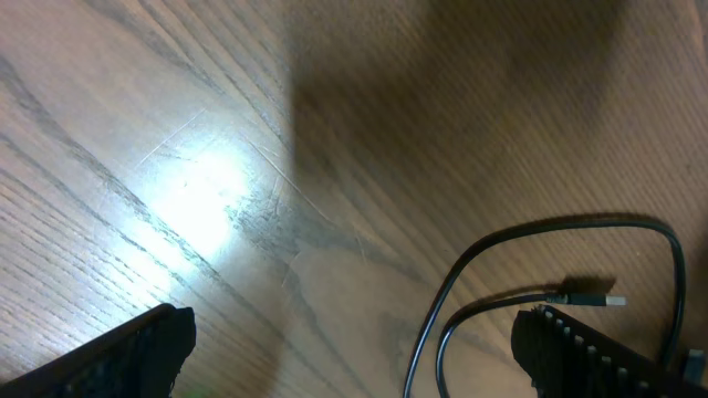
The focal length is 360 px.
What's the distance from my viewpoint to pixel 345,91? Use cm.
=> around 16.7 cm
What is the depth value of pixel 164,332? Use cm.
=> around 8.8 cm
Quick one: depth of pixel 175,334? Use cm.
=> around 9.3 cm
